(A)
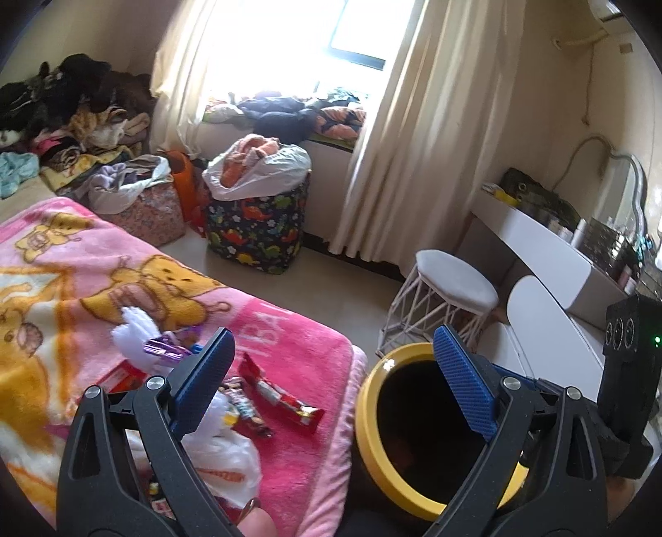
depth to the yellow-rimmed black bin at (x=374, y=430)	21.4 centimetres.
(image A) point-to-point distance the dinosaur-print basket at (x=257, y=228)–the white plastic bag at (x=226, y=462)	104.3 centimetres.
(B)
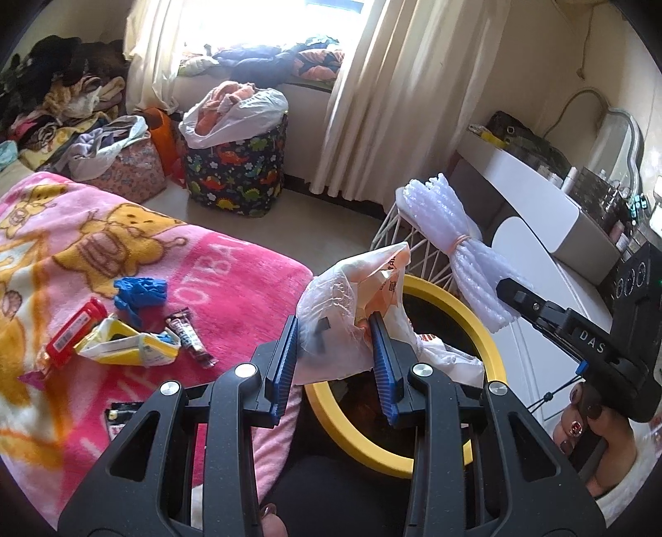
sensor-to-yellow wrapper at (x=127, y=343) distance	17.5 centimetres.
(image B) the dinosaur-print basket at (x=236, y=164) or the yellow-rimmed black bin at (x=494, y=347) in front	The yellow-rimmed black bin.
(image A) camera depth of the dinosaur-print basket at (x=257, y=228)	109.9 centimetres.
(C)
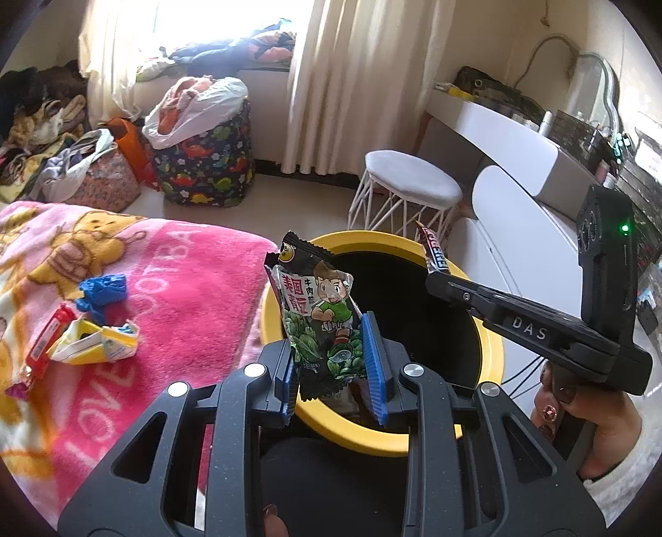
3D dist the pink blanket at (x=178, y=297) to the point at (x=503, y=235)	68.5 centimetres.
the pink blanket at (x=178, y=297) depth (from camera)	23.7 centimetres.
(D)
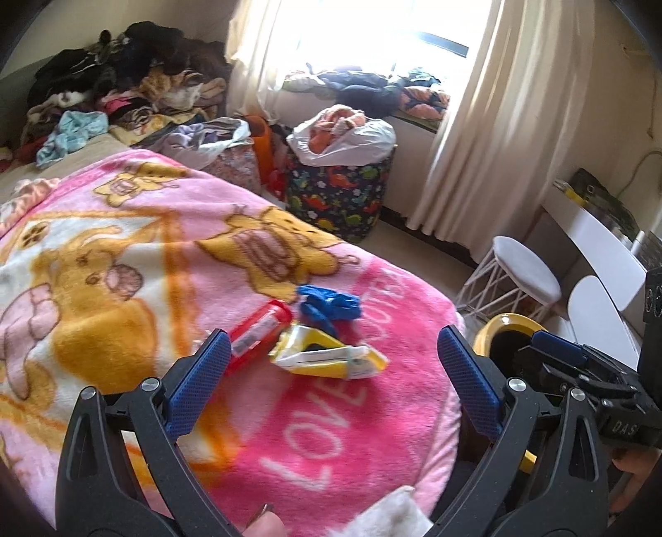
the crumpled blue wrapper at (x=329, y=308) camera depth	25.7 centimetres.
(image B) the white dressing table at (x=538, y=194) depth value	51.9 centimetres.
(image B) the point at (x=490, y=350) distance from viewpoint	29.5 centimetres.
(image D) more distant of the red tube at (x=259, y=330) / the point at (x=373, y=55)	The point at (x=373, y=55).
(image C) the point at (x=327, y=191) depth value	141.6 centimetres.
